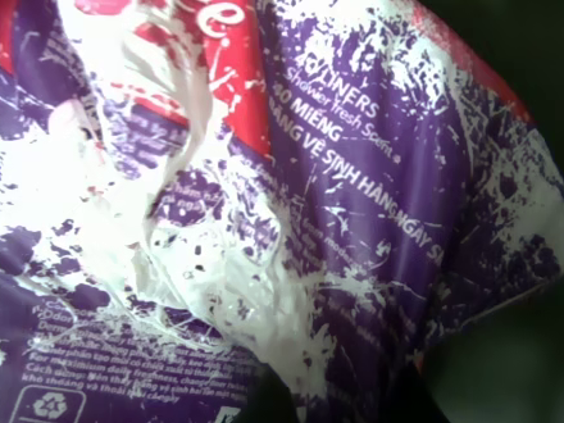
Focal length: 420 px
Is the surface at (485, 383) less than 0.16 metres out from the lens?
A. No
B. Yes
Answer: B
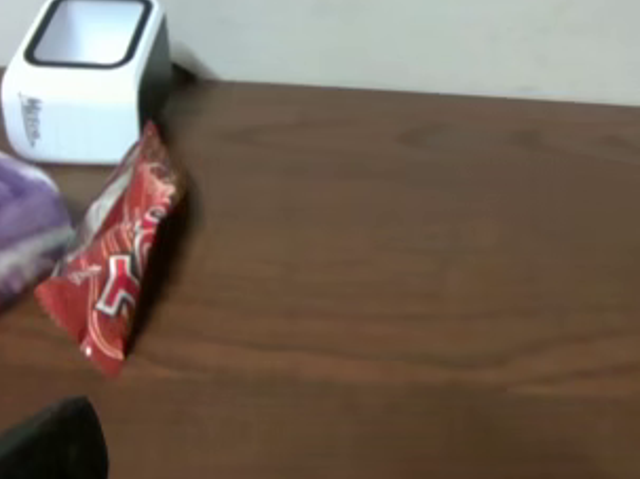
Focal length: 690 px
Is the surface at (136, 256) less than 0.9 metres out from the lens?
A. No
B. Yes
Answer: B
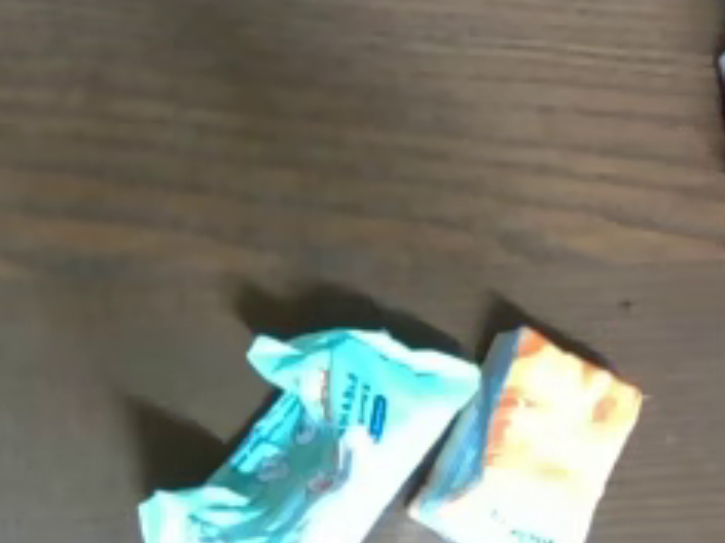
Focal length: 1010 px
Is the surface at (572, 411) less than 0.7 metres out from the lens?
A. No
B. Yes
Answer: B
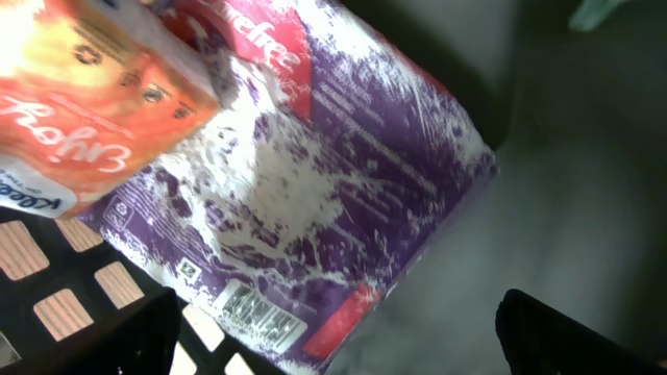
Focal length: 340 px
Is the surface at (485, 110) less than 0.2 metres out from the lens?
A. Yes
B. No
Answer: A
